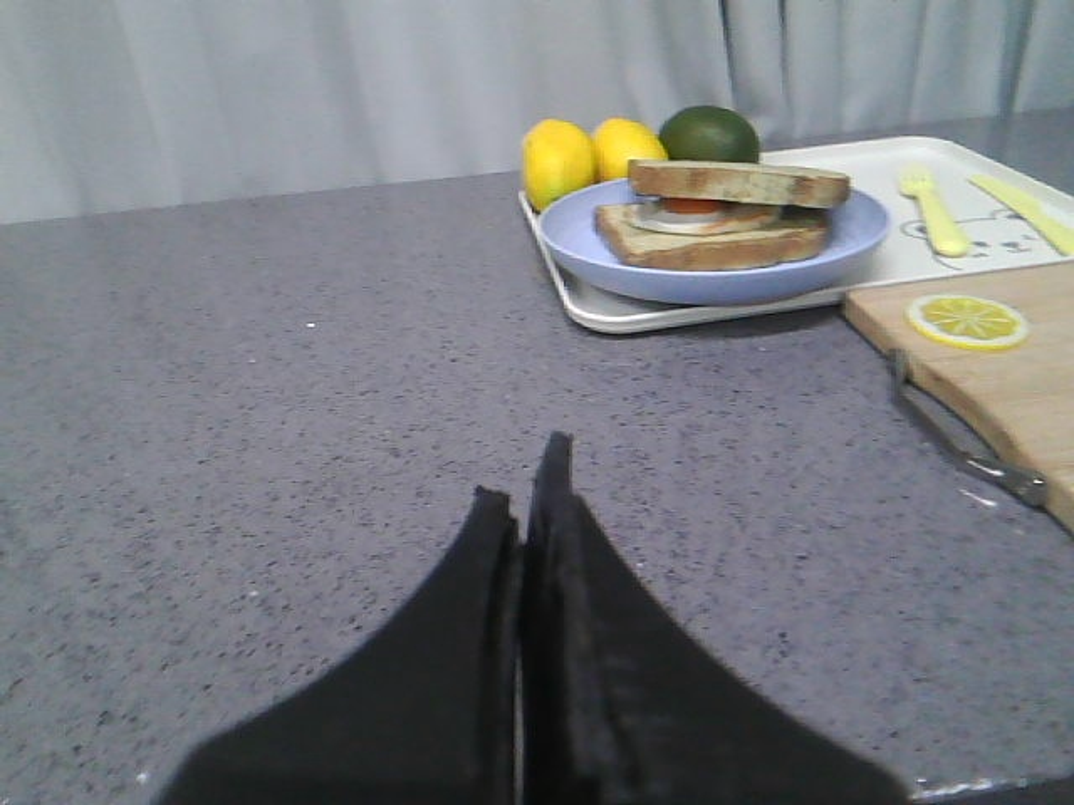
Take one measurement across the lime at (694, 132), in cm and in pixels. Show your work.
True span ≈ 7.7 cm
Endpoints: (660, 131), (757, 135)
Span in the image = √((757 − 660)² + (135 − 131)²) = 97 px
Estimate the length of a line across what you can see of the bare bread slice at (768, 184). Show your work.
True span ≈ 13.7 cm
Endpoints: (628, 174), (849, 190)
Span in the image = √((849 − 628)² + (190 − 174)²) = 222 px
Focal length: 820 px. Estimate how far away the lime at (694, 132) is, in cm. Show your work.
Distance = focal length × true span ÷ span in the image = 820 × 7.7 ÷ 97 = 65.1 cm
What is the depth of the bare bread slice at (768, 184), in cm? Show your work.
Distance = focal length × true span ÷ span in the image = 820 × 13.7 ÷ 222 = 50.6 cm
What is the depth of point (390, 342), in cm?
50.5
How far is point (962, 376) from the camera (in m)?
0.40
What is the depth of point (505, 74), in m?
0.74
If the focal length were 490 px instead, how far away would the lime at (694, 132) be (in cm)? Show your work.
Distance = focal length × true span ÷ span in the image = 490 × 7.7 ÷ 97 = 38.9 cm
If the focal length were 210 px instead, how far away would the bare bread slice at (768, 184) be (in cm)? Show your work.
Distance = focal length × true span ÷ span in the image = 210 × 13.7 ÷ 222 = 13.0 cm
